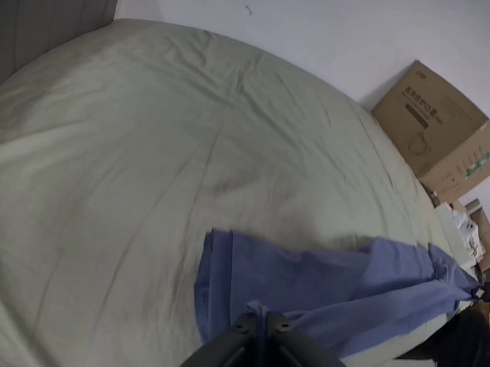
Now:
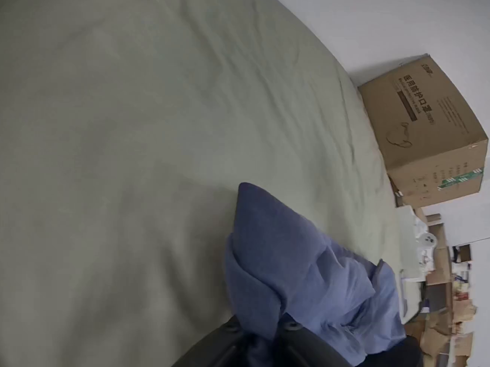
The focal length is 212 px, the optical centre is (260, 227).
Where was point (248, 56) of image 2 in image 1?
[305, 132]
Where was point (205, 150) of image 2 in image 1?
[319, 207]
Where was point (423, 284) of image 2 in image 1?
[476, 268]
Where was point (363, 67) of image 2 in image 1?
[369, 92]
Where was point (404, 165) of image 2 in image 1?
[431, 169]
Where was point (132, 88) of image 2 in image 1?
[270, 177]
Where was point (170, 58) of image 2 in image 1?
[274, 151]
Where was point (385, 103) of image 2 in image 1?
[398, 119]
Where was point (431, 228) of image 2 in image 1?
[471, 215]
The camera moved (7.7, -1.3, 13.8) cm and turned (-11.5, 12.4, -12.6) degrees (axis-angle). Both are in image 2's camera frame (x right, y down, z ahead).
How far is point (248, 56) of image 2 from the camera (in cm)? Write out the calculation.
Match in image 1: (305, 132)
Lens distortion: too large to triangulate
Estimated depth ≈ 24.7 cm
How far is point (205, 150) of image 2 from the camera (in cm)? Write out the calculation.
Match in image 1: (319, 207)
Lens distortion: too large to triangulate
Estimated depth ≈ 16.9 cm
